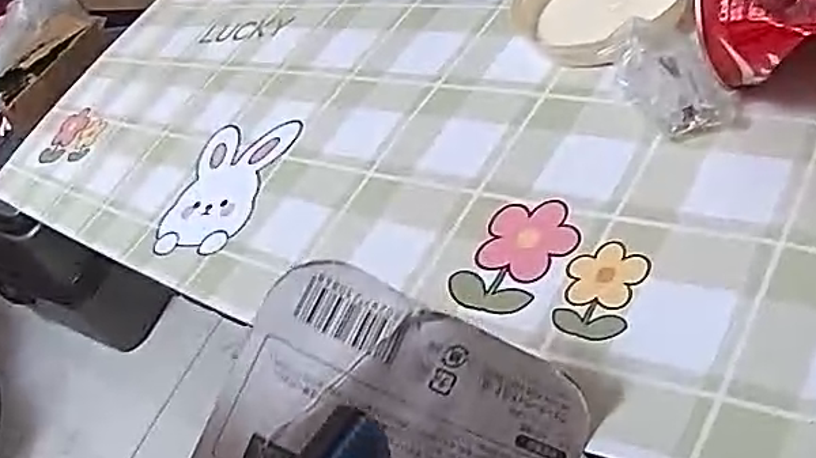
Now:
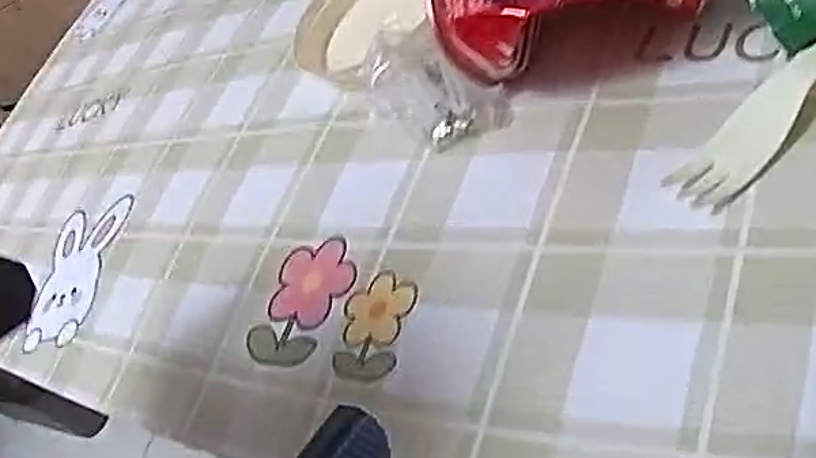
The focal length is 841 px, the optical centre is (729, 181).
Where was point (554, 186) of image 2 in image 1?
[795, 192]
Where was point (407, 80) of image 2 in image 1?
[651, 69]
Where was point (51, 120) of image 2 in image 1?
[192, 31]
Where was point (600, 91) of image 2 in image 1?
out of view
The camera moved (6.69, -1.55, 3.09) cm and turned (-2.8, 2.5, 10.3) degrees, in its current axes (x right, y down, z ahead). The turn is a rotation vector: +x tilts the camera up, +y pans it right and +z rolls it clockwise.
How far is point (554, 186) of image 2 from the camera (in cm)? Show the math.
In image 1: (795, 192)
Lens distortion: small
With the camera's turn undone = (795, 192) rotated by (2.8, -2.5, -10.3) degrees = (756, 142)
Shift in x = 756 − 554 = 202 px
Pixels from centre = 756 − 729 = 27 px
Depth = (focal length × move right − pixels from centre × move ahead) ÷ shift = (841 × 6.69 − 27 × 3.09) ÷ 202 = (5626.29 − 83.43) ÷ 202 = 5542.86 ÷ 202 = 27.4 cm
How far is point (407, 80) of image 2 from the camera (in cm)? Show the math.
In image 1: (651, 69)
Lens distortion: too large to triangulate
Depth ≈ 29.0 cm
